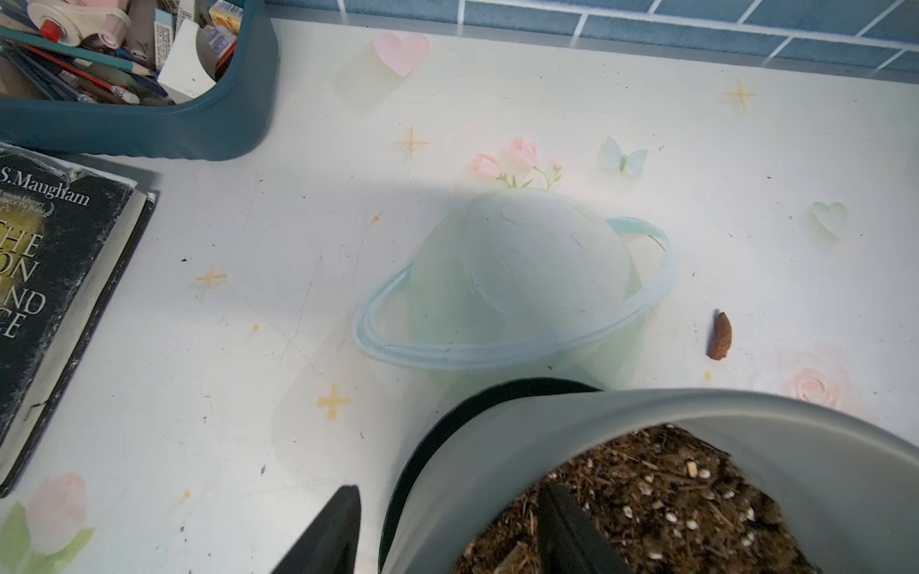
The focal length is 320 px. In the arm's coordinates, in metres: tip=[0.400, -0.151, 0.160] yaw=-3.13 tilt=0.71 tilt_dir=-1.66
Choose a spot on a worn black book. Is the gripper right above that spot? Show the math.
Worn black book: at (74, 214)
Spot straight below the gripper: (449, 489)
Offset right in the picture ≈ -0.264 m
Offset up in the picture ≈ 0.148 m
Picture right, in the arm's axes = (cos(yaw), sin(yaw)) = (cos(-3.13), sin(-3.13)) = (-1.000, -0.012)
Picture up, in the arm's axes = (-sin(yaw), cos(yaw)) = (0.012, -1.000)
Move = offset right × picture right + offset up × picture up = -0.264 × (-1.000, -0.012) + 0.148 × (0.012, -1.000) = (0.266, -0.145) m
New position = tip + move = (0.400, -0.151) + (0.266, -0.145) = (0.666, -0.296) m
Length of the move = √(0.266² + (-0.145)²) = 0.303 m
Lined up (within 0.02 m)? 0.303 ≥ 0.02, so no
